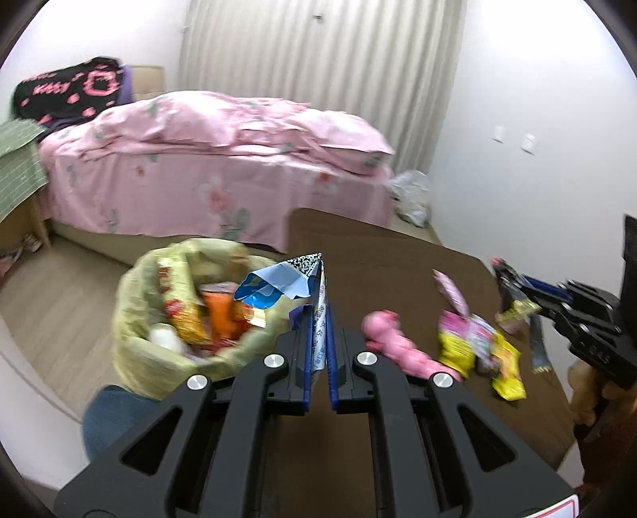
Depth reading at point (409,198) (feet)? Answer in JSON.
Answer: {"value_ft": 6.1}
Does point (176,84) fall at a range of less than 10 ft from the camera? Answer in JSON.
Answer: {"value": true}
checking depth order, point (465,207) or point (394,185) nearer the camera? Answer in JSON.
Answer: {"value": "point (465,207)"}
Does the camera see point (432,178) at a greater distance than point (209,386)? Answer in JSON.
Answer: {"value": true}
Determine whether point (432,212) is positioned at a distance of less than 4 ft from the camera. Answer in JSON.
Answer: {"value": false}
